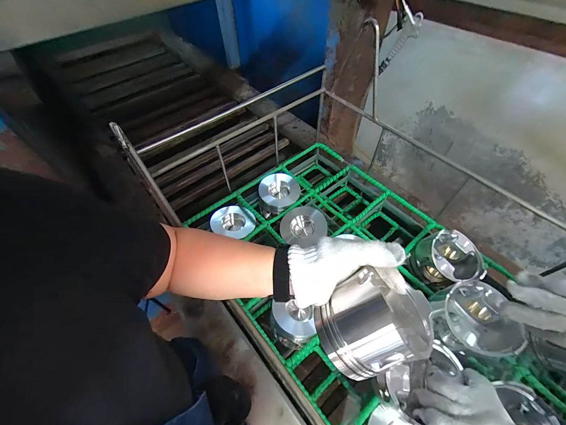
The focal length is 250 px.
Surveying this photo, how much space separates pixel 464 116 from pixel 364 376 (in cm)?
100.1

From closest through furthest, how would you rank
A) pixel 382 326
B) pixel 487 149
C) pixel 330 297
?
pixel 382 326 < pixel 330 297 < pixel 487 149

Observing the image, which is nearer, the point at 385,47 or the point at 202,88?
the point at 385,47

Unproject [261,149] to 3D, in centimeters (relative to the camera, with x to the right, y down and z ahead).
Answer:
(-8.0, -23.3, 94.4)

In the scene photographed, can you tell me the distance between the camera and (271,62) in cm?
108.7

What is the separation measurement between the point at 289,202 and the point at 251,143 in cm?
42.0

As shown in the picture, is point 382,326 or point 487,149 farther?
point 487,149

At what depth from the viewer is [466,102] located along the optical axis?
0.887m

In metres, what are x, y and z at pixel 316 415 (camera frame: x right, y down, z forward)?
(0.037, 0.225, 0.281)

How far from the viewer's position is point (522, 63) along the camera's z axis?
72.6cm

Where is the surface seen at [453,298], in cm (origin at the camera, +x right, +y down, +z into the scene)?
(30.9, 15.6, 46.1)

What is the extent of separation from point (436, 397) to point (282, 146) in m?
0.830

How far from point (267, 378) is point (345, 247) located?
14.05 inches

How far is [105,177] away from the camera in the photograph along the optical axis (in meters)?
0.368

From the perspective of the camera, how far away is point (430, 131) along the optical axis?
3.403ft

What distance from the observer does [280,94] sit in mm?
1015

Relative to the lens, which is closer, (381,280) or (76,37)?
(381,280)

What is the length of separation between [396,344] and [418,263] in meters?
0.332

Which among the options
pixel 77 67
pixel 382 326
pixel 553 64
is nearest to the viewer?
pixel 382 326

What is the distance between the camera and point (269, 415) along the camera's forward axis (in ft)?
1.477

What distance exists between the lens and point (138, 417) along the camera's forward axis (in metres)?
0.166

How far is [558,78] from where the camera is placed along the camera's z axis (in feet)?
2.300

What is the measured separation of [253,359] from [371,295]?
1.091ft
